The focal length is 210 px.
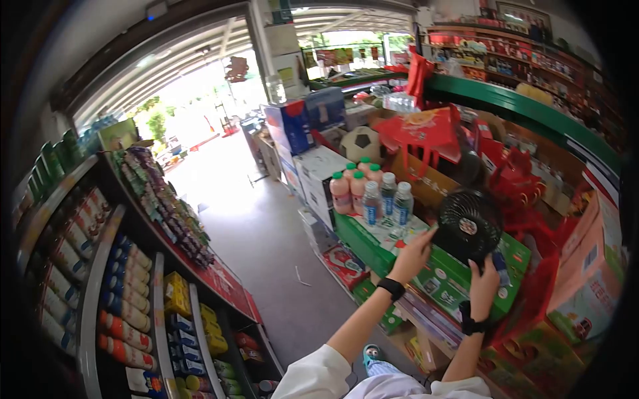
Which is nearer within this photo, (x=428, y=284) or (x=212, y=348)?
(x=428, y=284)

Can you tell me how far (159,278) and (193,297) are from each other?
220mm

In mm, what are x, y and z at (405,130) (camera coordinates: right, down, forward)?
(352, -301, 798)

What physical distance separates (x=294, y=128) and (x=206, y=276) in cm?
86.3

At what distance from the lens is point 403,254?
40.0 cm

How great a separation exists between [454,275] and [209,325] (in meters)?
1.038

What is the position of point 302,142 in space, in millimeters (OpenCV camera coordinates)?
(-99, -268, 921)

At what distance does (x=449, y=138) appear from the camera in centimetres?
64.1

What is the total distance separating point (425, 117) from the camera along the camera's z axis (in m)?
0.807

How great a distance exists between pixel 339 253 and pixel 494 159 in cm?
120.1

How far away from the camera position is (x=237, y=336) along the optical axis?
3.151 ft

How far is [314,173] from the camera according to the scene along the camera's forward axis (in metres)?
0.821

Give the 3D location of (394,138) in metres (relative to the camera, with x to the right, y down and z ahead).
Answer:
(0.278, -0.242, 0.750)

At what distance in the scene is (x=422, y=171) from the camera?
701mm

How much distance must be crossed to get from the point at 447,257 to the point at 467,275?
0.062 metres

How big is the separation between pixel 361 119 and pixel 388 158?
0.513m

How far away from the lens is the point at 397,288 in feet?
1.106

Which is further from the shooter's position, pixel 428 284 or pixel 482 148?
pixel 482 148

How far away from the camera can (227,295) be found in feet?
3.373

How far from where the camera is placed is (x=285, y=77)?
7.198 ft
